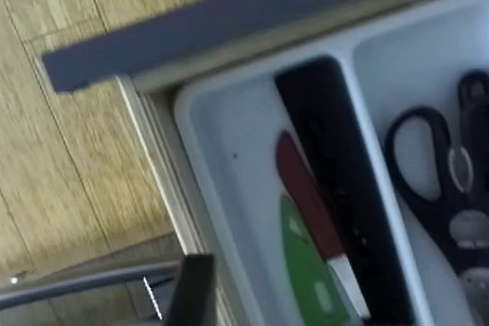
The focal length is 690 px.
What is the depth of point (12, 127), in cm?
121.6
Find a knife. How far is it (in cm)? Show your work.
Pixel: (290, 165)
Edge pixels: (278, 140), (365, 321)
Size in the image = sqrt((365 - 278)^2 + (321 - 140)^2) = 201 px
Physical size ≈ 13.0 cm
Distance = focal length * physical size / size in the image = 690 * 13.0 / 201 = 44.6 cm
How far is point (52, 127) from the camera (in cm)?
121.5
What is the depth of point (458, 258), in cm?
43.1
